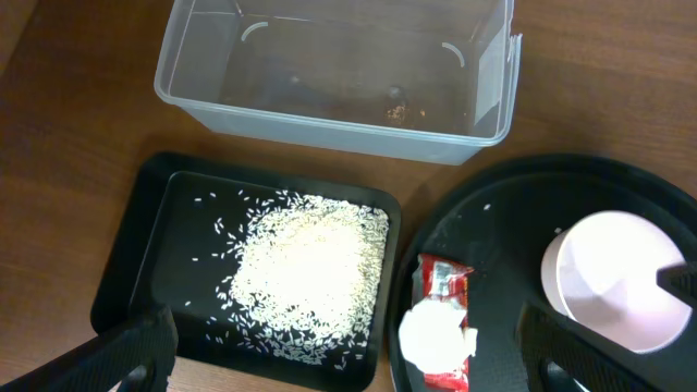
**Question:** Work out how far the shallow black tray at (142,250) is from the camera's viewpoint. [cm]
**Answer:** 37.3 cm

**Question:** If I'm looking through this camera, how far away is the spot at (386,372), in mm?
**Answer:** 342 mm

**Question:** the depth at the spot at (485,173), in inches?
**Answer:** 14.5 in

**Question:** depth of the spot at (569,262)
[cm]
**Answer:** 35.6 cm

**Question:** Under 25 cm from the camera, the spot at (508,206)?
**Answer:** no

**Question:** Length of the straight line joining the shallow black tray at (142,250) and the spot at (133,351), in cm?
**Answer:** 34.4 cm

